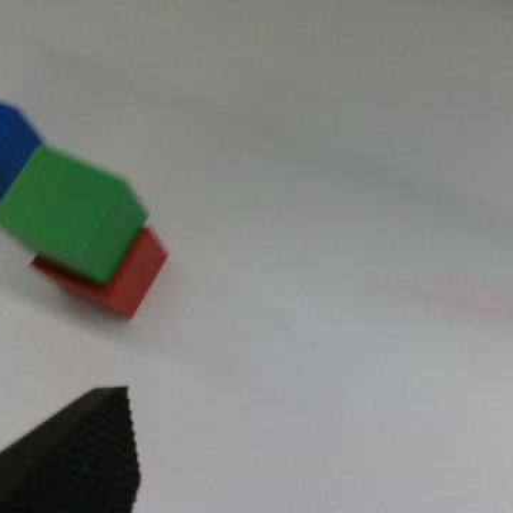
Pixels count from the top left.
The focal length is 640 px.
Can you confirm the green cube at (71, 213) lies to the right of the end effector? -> no
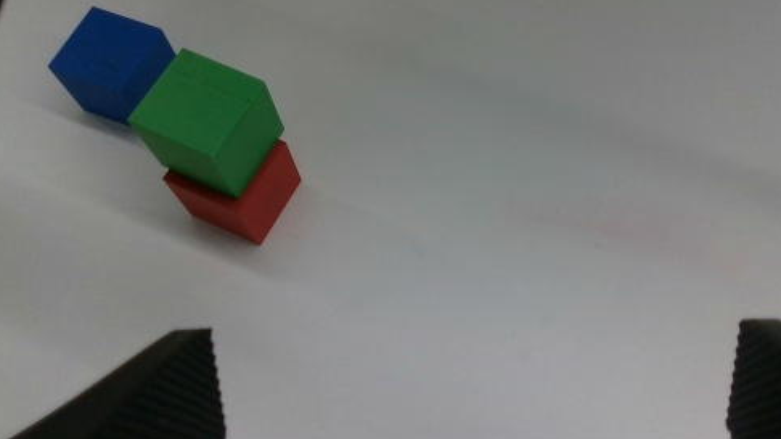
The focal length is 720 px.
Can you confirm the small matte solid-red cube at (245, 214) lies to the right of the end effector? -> no
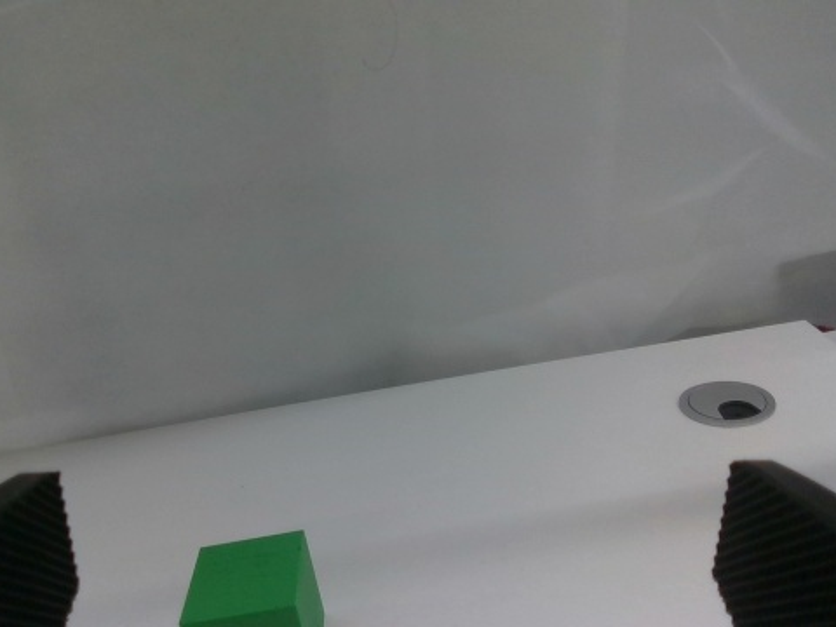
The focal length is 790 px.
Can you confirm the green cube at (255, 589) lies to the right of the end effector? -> no
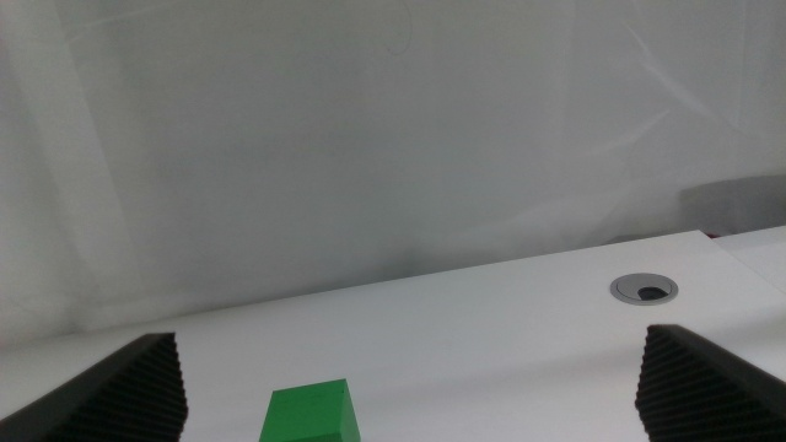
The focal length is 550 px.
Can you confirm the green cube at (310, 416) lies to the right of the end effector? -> no
